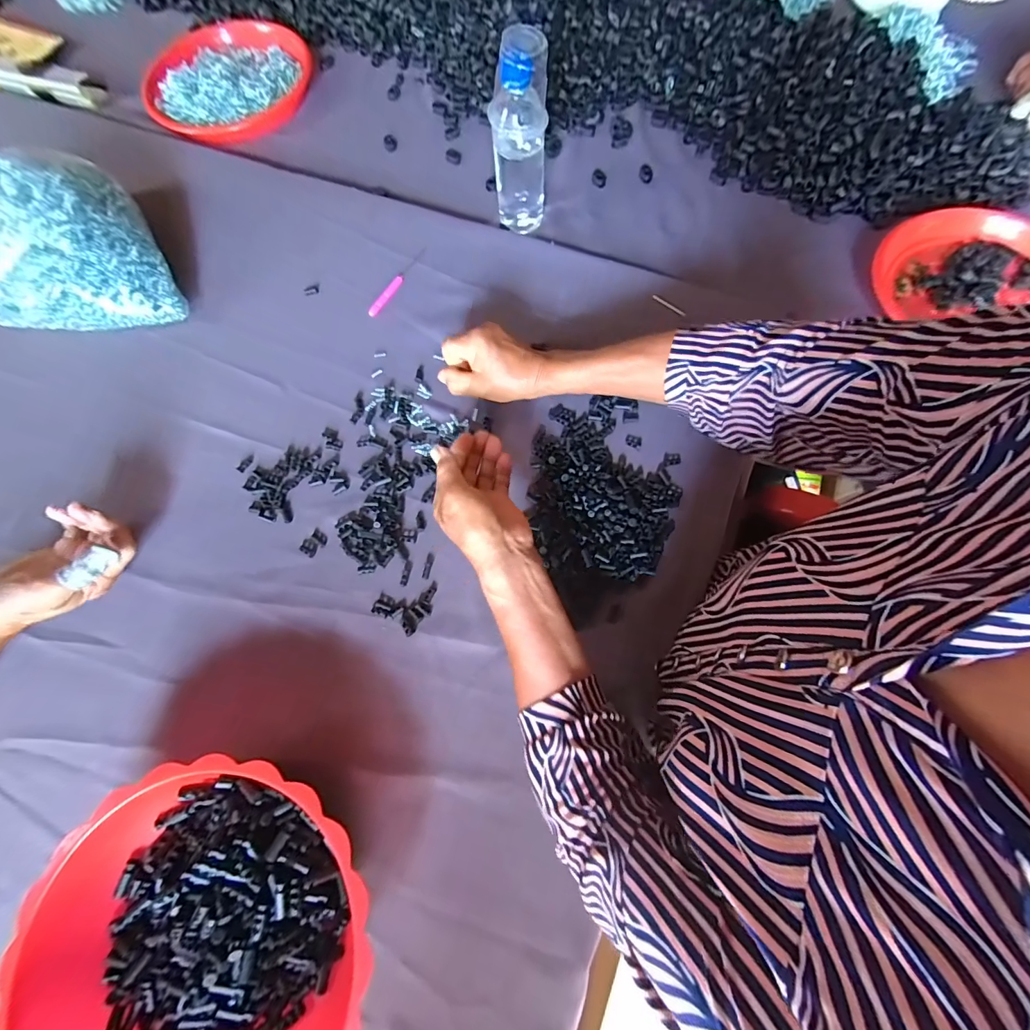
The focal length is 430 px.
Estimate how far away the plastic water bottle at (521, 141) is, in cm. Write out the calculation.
Edge pixels: (517, 23), (517, 233)
True size across the view: about 24.2 cm
Size in pixels = 233 - 23 = 210 px
Distance from the camera = focal length * true size / size in pixels = 430 * 24.2 / 210 = 49.6 cm
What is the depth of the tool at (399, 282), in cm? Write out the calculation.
Edge pixels: (424, 247), (369, 317)
True size across the view: about 11.1 cm
Size in pixels = sqrt((424 - 369)^2 + (317 - 247)^2) = 89 px
Distance from the camera = focal length * true size / size in pixels = 430 * 11.1 / 89 = 53.6 cm
